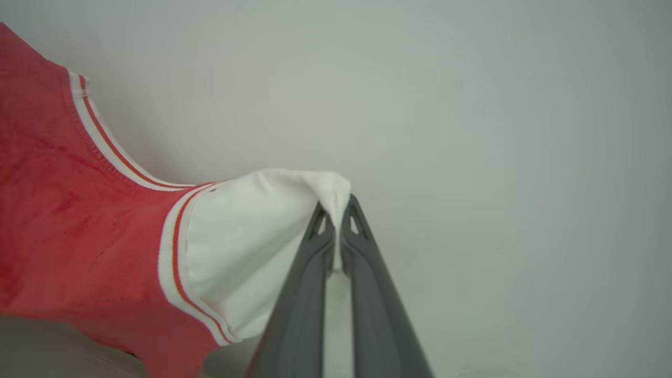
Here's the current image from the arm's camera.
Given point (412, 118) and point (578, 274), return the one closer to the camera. point (412, 118)
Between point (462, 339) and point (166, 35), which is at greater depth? point (462, 339)
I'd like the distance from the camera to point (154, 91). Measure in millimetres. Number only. 268
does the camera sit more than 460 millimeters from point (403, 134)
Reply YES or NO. NO.
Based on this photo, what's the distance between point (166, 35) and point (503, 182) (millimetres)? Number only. 362
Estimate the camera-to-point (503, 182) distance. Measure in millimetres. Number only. 254
